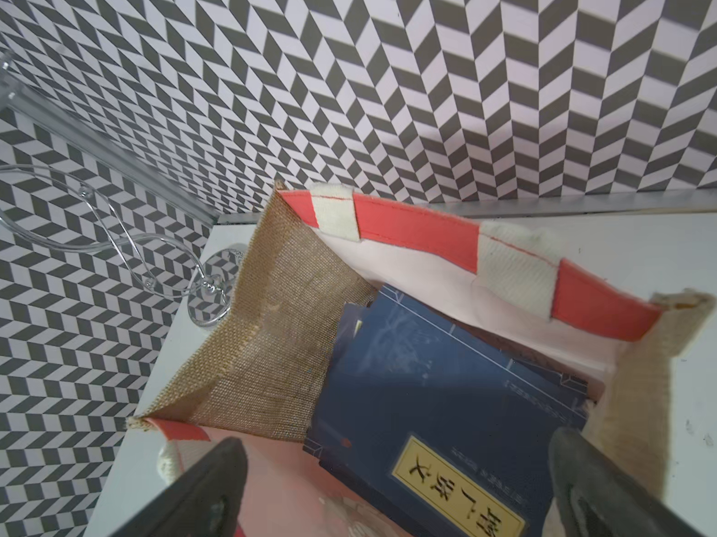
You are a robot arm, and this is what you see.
<question>From the camera, how far is the spot at (105, 409)?</question>
<answer>57.4 centimetres</answer>
<question>In terms of depth, which comes first from the camera: the spot at (495, 234) or the spot at (298, 50)?</question>
<answer>The spot at (495, 234)</answer>
<question>Do you think the spot at (72, 207) or the spot at (278, 236) is closer to the camera?</question>
<answer>The spot at (278, 236)</answer>
<question>How far away from the viewer does the spot at (416, 50) sit?</question>
<answer>25.6 centimetres</answer>
<question>the depth at the spot at (549, 71)?</question>
<answer>24.4 centimetres</answer>
<question>Can you estimate how far the spot at (298, 50) is from the spot at (549, 71)?</question>
<answer>21.5 centimetres</answer>
